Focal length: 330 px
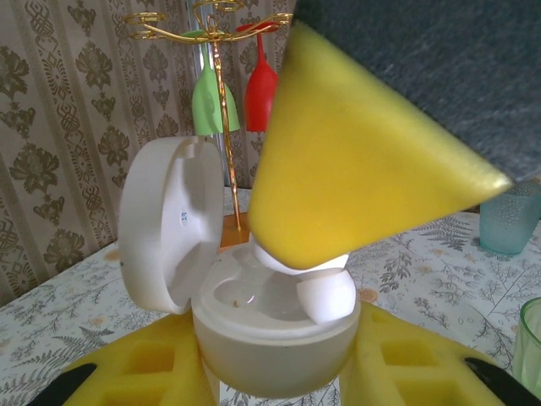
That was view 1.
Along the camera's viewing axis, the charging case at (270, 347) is 0.060m out.
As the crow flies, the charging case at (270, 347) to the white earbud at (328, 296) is 0.015m.
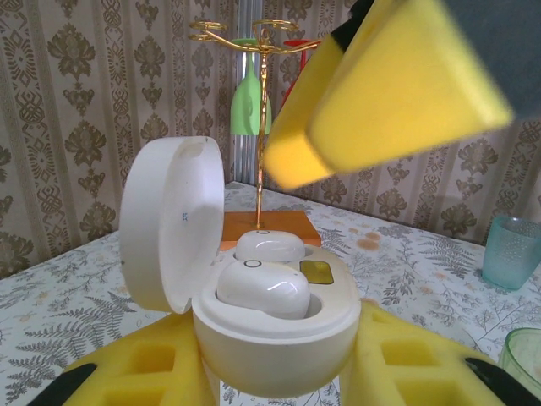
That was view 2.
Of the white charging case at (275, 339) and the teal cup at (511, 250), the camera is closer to the white charging case.
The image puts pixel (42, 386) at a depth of 0.307m.
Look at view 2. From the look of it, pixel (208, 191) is 0.100m from the camera.
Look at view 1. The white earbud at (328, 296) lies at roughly 0.066m from the camera.
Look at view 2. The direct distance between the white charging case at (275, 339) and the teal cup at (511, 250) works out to 0.540m.
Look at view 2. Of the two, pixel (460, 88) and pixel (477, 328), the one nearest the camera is pixel (460, 88).
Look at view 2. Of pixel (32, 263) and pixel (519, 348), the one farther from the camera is pixel (32, 263).
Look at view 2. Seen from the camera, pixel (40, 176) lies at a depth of 0.475m.
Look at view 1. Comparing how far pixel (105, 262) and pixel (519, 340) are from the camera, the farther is pixel (105, 262).
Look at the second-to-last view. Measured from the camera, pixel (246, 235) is 0.548m away.
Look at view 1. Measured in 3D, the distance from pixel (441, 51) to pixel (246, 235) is 0.519m.
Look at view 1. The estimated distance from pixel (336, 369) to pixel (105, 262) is 0.540m.
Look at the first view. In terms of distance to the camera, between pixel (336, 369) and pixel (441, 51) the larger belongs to pixel (336, 369).
